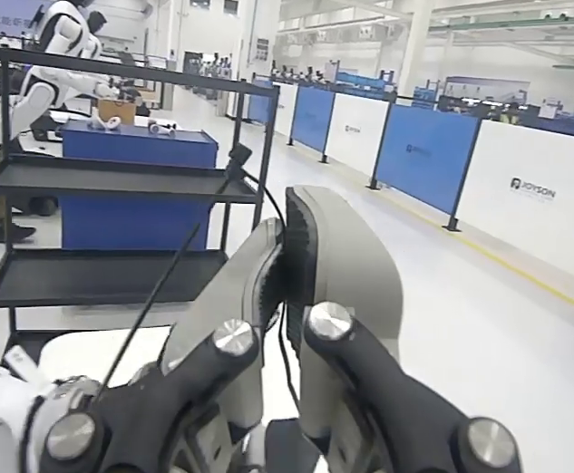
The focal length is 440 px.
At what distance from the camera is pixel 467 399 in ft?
6.538

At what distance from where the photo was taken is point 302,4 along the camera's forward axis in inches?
269.10

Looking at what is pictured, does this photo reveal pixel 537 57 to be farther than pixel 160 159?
Yes

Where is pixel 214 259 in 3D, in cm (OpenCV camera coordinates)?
(-25.7, 7.6, 158.9)

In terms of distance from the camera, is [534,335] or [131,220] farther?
[534,335]

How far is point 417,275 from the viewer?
10.355 ft

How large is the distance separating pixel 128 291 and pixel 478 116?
3576 mm

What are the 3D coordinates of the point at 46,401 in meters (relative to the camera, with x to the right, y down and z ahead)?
(-0.166, 0.115, 0.290)

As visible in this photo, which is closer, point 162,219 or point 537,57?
point 162,219

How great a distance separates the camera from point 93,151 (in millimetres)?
1513

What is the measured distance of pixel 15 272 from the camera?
1301mm

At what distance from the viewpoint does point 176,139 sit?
1627 mm

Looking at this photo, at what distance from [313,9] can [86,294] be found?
680.9cm

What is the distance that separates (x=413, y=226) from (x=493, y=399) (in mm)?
2400

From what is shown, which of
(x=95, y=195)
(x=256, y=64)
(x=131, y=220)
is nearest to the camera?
(x=95, y=195)

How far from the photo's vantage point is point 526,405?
2.001 metres

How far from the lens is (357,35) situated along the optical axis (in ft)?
21.555

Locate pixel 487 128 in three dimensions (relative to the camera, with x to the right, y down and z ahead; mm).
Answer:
(1759, -957, 3749)

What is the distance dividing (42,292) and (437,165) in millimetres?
3837

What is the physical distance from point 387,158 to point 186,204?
363.3 centimetres

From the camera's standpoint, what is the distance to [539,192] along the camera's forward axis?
343.7 centimetres

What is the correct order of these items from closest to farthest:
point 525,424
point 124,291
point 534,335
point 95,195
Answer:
point 95,195 < point 124,291 < point 525,424 < point 534,335

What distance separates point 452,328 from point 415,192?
2247 mm
